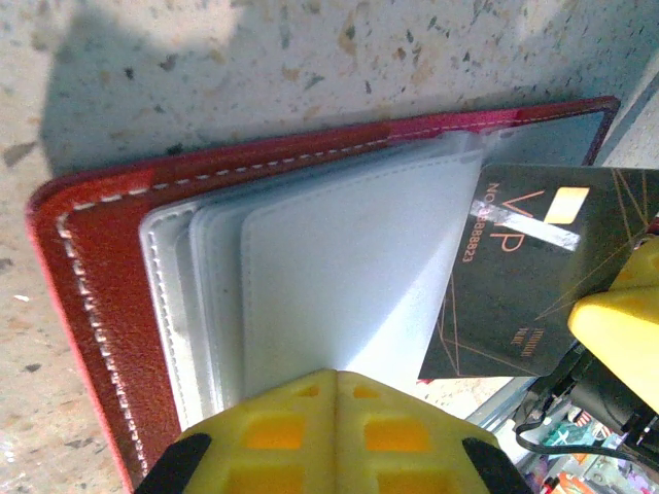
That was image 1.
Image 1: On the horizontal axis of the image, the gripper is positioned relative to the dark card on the left.
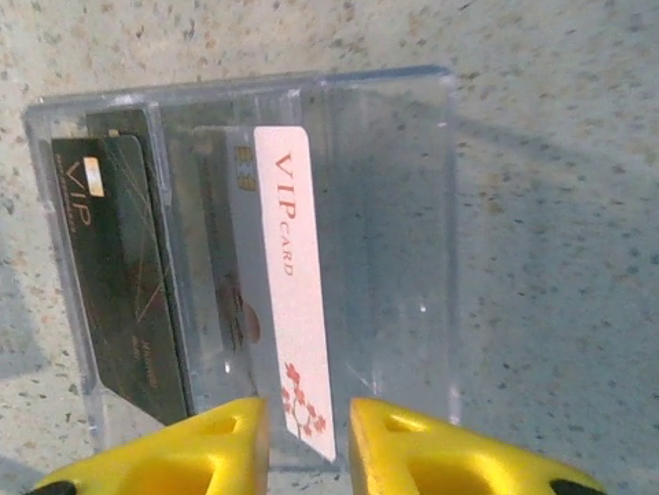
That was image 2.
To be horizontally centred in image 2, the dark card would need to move right.
